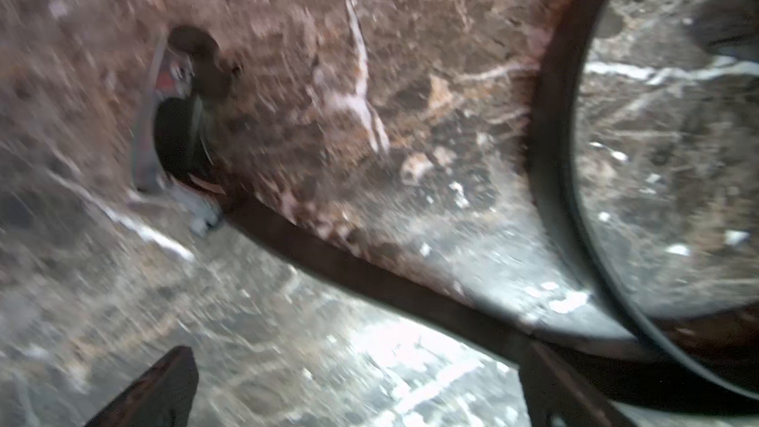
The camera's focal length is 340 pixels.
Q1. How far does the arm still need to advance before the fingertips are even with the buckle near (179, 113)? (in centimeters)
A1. 6.8 centimeters more.

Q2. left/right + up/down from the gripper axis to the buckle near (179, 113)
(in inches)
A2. The alignment correction needed for the buckle near (179, 113) in the end effector's frame is 2.8 inches to the left and 1.8 inches up.

